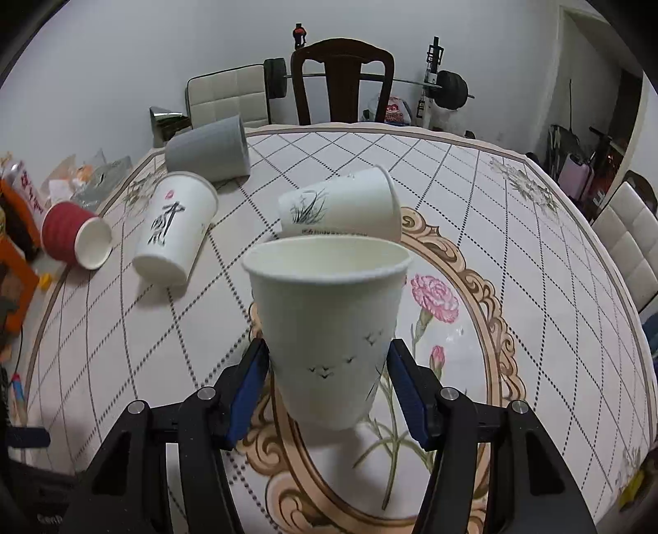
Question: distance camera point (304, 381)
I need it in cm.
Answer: 9.2 centimetres.

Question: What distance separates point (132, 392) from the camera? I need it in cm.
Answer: 13.8 centimetres.

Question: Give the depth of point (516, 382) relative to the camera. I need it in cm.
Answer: 14.4 centimetres.

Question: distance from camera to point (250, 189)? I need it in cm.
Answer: 28.3 centimetres.

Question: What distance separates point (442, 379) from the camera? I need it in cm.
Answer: 15.2 centimetres.

